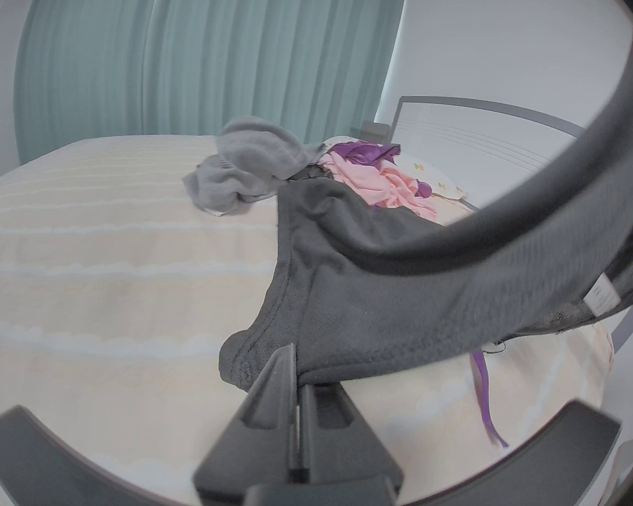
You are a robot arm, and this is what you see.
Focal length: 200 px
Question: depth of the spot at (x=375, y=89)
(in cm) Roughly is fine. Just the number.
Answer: 124

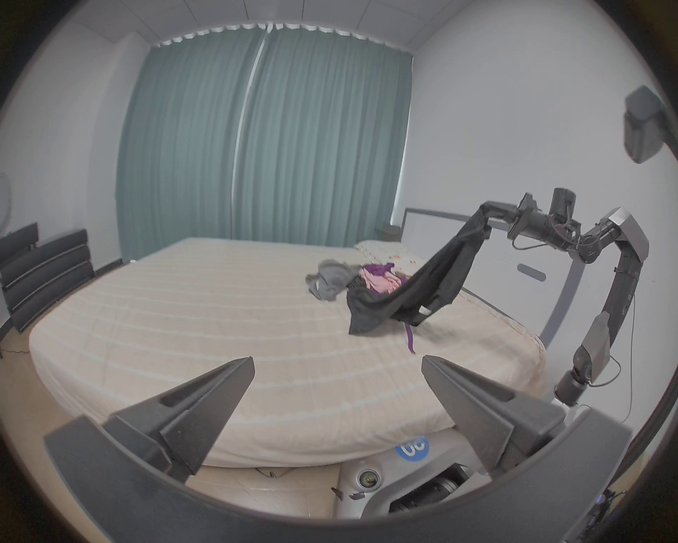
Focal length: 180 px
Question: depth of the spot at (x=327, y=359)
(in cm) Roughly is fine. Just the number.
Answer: 43

